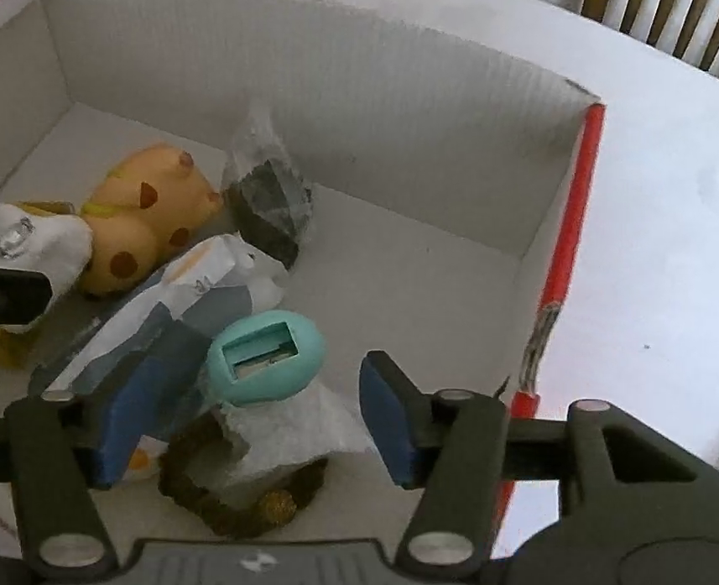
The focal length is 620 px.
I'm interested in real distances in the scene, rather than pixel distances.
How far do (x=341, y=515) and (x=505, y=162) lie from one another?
15.6 centimetres

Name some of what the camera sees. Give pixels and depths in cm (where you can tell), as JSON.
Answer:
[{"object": "teal egg-shaped sharpener", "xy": [263, 357], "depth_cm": 20.4}, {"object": "brown bead string", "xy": [229, 504]}, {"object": "plush", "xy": [29, 243], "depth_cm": 21.8}]

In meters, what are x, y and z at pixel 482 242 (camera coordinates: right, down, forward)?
(0.060, -0.023, 0.302)

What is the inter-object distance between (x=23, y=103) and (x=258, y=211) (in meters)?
0.153

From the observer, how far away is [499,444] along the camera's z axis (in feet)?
0.278

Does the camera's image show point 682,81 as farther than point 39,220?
Yes

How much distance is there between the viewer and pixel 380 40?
23.1 centimetres

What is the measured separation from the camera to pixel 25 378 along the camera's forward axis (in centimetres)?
25.0

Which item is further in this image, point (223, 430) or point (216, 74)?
point (216, 74)

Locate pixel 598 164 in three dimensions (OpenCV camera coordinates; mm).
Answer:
(141, -70, 342)

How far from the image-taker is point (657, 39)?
91.0 centimetres

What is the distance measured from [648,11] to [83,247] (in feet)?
3.200

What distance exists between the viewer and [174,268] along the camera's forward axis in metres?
0.212

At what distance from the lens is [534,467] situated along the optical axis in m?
0.094

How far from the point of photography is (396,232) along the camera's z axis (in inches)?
11.97

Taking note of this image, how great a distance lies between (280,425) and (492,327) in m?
0.113

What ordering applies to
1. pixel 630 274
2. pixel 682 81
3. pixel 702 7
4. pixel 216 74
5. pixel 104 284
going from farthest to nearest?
1. pixel 702 7
2. pixel 682 81
3. pixel 630 274
4. pixel 216 74
5. pixel 104 284

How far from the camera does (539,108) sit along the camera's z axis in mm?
225
